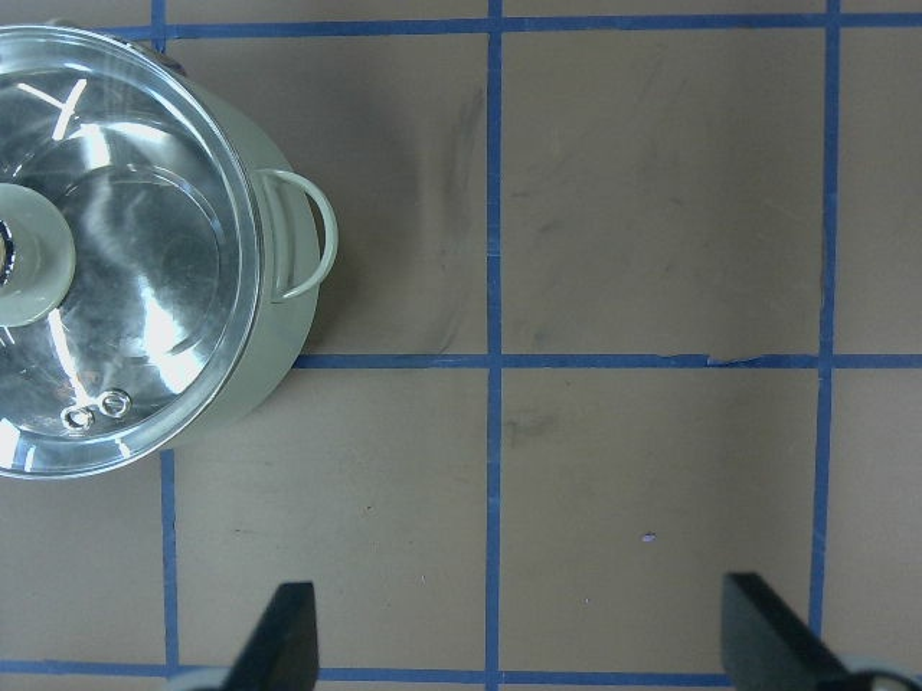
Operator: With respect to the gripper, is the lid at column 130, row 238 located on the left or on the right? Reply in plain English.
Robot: To line up with the lid at column 130, row 238, the gripper must shift left.
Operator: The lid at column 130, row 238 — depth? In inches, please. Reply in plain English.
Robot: Along the camera's viewing axis, the lid at column 130, row 238 is 15.3 inches out.
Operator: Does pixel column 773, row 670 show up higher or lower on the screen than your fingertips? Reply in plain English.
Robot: Pixel column 773, row 670 is lower in the 2D image.
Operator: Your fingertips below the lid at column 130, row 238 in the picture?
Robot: Yes.
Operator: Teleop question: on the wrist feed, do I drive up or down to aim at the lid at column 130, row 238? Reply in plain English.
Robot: Judging by the wrist camera, the tool tip reaches alignment with the lid at column 130, row 238 by moving up.
